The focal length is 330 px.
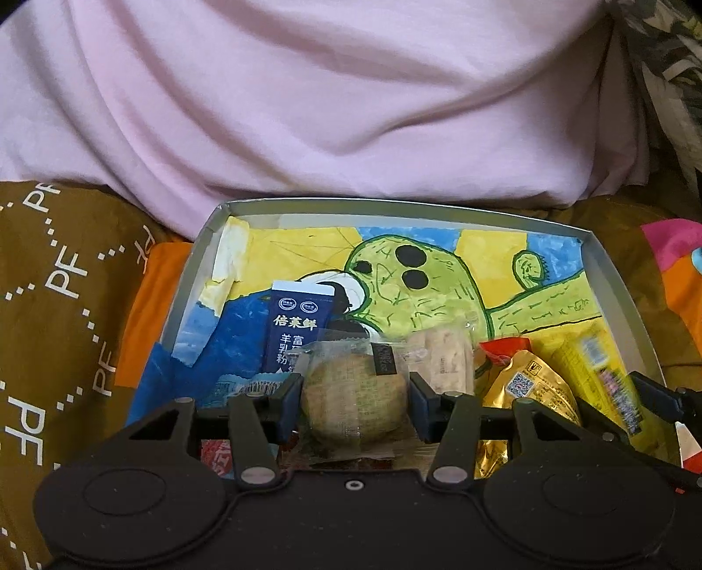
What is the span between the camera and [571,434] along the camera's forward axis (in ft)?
0.227

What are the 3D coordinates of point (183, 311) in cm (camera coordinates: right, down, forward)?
(-11.2, 0.7, 19.5)

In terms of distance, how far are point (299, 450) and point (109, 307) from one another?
0.510 feet

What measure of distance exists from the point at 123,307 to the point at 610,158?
0.532m

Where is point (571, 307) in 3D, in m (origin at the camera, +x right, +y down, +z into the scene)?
(0.187, 0.004, 0.239)

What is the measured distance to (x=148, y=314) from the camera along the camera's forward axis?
0.202 meters

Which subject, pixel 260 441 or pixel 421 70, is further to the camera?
pixel 421 70

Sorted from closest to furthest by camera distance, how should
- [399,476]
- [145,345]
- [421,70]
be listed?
[399,476] → [145,345] → [421,70]

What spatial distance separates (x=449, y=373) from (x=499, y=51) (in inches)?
11.31

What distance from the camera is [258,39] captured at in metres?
0.193

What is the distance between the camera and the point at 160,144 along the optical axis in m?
0.209

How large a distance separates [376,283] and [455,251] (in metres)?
0.075

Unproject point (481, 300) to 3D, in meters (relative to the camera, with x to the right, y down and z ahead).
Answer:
(0.098, -0.001, 0.239)

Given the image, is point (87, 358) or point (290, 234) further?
point (290, 234)

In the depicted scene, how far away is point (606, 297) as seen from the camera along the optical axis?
23.3cm

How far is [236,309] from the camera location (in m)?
0.224

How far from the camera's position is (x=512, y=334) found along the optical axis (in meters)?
0.222

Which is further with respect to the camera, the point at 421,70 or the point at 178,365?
the point at 421,70

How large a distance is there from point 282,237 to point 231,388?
0.446 feet

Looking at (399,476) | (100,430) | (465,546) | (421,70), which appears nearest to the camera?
(465,546)

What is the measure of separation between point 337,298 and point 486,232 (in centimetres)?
14.6

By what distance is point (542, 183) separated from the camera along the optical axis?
0.925 feet

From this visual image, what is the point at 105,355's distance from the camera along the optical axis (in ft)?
0.543
